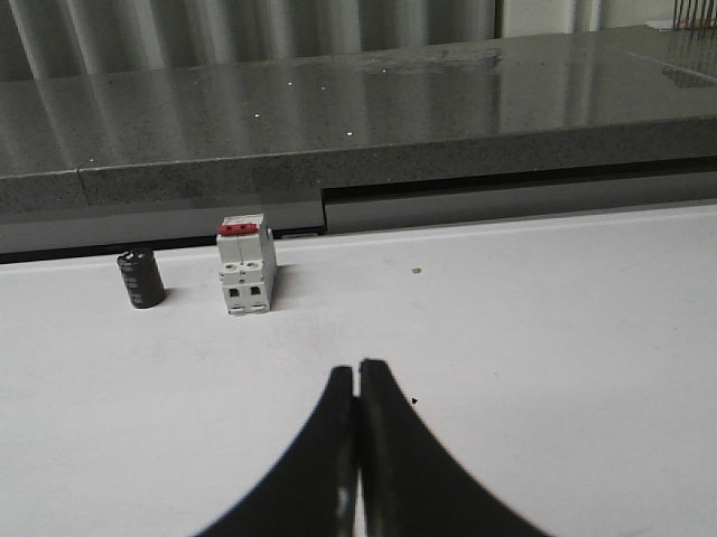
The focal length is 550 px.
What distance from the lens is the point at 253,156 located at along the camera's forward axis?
20.97 inches

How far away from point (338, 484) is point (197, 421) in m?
0.318

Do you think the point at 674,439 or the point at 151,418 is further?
the point at 151,418

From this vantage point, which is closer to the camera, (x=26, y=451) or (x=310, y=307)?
(x=26, y=451)

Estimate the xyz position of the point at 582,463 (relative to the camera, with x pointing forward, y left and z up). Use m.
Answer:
(0.308, -0.126, -0.115)

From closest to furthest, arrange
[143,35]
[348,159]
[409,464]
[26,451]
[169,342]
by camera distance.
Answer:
[409,464] < [26,451] < [169,342] < [348,159] < [143,35]

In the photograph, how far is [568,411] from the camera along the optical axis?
343 mm

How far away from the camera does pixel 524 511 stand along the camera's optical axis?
0.286 meters

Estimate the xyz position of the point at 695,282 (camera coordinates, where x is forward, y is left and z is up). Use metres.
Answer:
(0.452, -0.277, -0.022)

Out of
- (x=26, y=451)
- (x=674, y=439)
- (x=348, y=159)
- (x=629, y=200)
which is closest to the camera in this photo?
(x=674, y=439)

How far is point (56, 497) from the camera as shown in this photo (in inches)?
12.56

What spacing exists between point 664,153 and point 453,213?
20.7 cm

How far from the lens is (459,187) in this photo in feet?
1.907

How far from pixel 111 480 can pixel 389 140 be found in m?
0.371

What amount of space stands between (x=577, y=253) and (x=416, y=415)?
0.461 metres

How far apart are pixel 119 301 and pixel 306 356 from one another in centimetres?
20.2

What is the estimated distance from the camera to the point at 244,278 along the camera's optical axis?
17.71 inches

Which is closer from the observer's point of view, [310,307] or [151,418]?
[151,418]

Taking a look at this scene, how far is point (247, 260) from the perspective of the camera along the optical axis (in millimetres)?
459

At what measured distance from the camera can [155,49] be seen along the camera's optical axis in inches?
40.26

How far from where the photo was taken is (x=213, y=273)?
0.533m

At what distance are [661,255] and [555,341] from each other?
0.548 feet

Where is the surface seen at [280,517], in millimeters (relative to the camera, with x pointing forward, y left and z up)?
(64, 9, -30)
